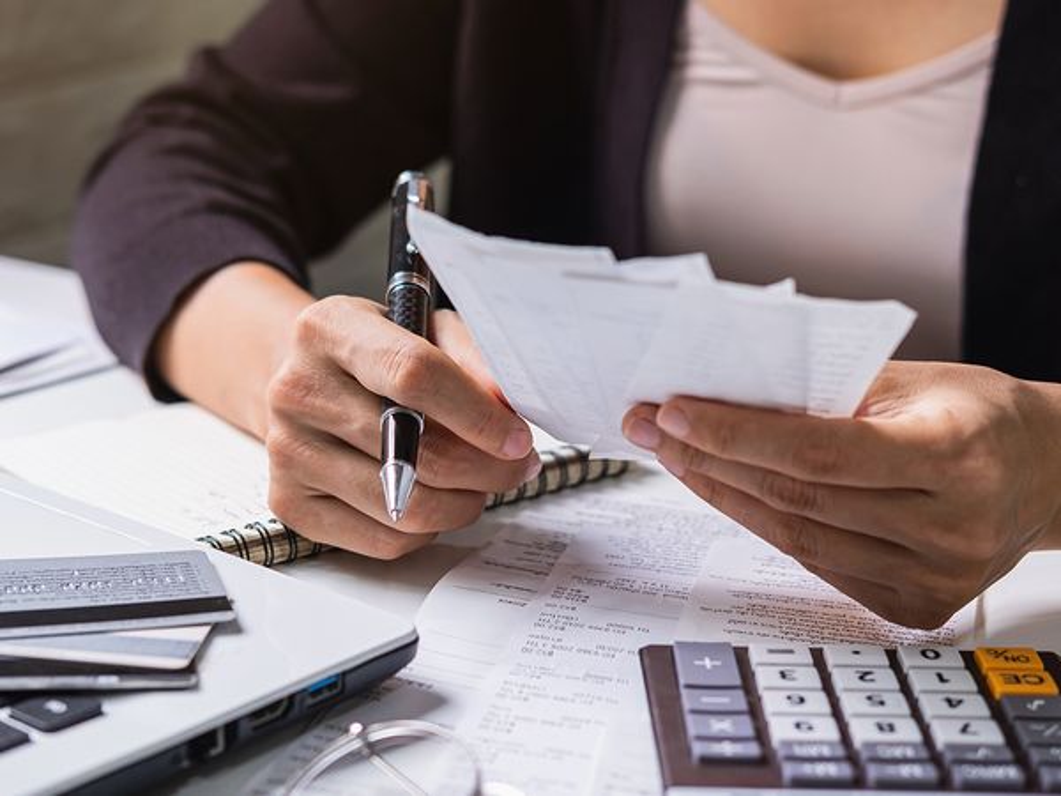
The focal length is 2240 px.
From this vantage point, how far off is the black pen near 412,321? A rough figure will do. Use a full sentence. Answer: The camera is separated from the black pen near 412,321 by 888 millimetres.
What is the depth value of the spiral notebook near 296,545? A rough figure will do. Use a full sentence. Answer: From the lens, the spiral notebook near 296,545 is about 881 millimetres away.
Of the spot at pixel 646,398 and the spot at pixel 835,174, which one is farther from the camera? Use a full sentence. Answer: Between the spot at pixel 835,174 and the spot at pixel 646,398, the object deeper in the scene is the spot at pixel 835,174.
Looking at this photo, what's the depth of the spot at pixel 950,469? A rough figure will do. Use a full sentence. Answer: The z-distance from the camera to the spot at pixel 950,469 is 779 millimetres.
how far away is the spot at pixel 105,476 from the camera in this shot
A rough figure will do. Use a full sentence. Answer: The spot at pixel 105,476 appears at a camera distance of 947 millimetres.
